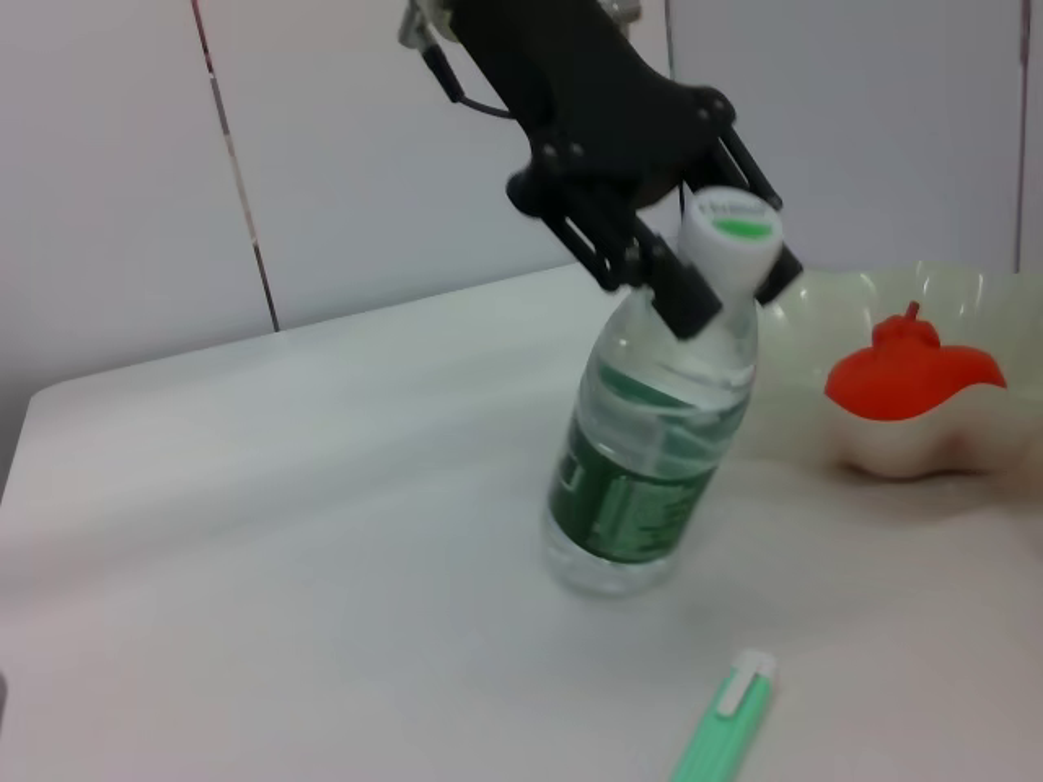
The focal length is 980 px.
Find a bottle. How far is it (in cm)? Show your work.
Position in the image: (660, 406)
Endpoints: (588, 361), (738, 421)
Size in the image = sqrt((738 - 588)^2 + (421 - 361)^2) = 162 px
True size ≈ 5.7 cm
Distance from the camera = focal length * true size / size in the image = 980 * 5.7 / 162 = 34.5 cm
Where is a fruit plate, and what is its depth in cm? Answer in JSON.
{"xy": [986, 427], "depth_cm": 42.9}
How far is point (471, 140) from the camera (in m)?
0.868
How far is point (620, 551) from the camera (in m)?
0.383
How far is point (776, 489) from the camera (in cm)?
48.3
